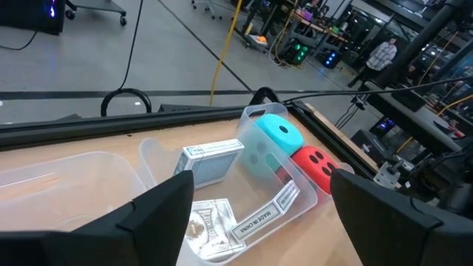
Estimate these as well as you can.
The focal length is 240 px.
> If this photo were flipped top-to-bottom, on which side of centre would the red die at 314,162 be: right or left?
right
> If the camera rolled a full turn around its lens axis, which side of the image would the red die at 314,162 be on, left or right?
right
